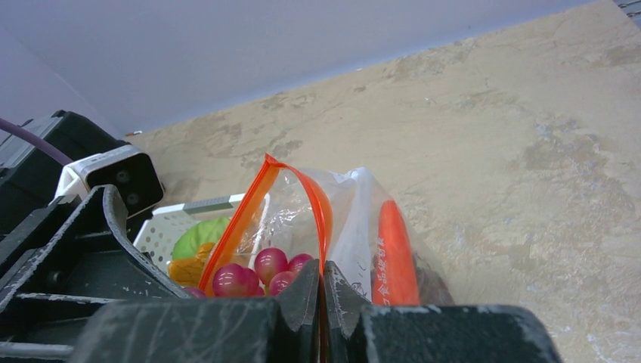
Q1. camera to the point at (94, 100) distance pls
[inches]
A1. 33.5 inches

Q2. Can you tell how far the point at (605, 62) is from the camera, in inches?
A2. 17.1 inches

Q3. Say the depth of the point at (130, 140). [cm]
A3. 88.9 centimetres

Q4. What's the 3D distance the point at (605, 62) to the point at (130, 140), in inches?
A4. 40.0 inches

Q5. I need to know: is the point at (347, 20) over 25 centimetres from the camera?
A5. yes

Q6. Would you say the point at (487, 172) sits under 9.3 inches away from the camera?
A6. no

